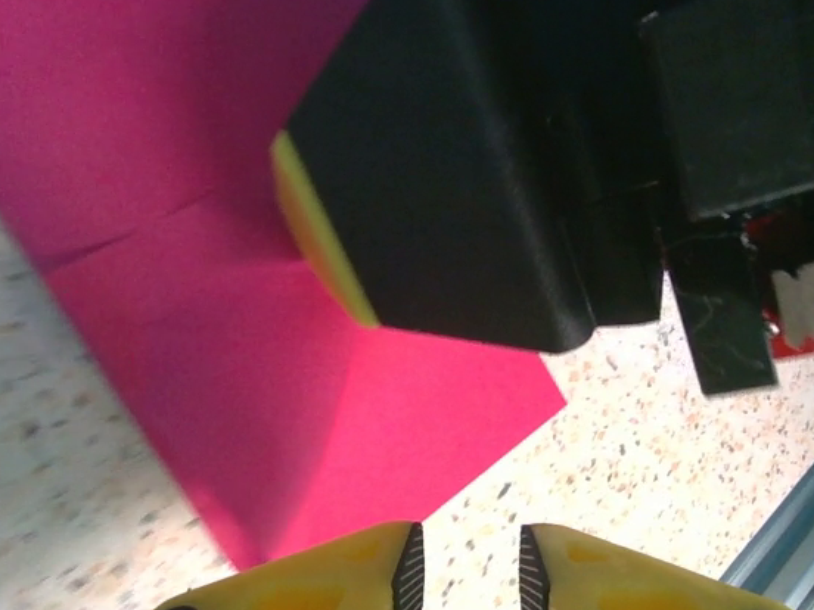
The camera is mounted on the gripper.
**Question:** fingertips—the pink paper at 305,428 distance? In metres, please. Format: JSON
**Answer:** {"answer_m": 0.058}

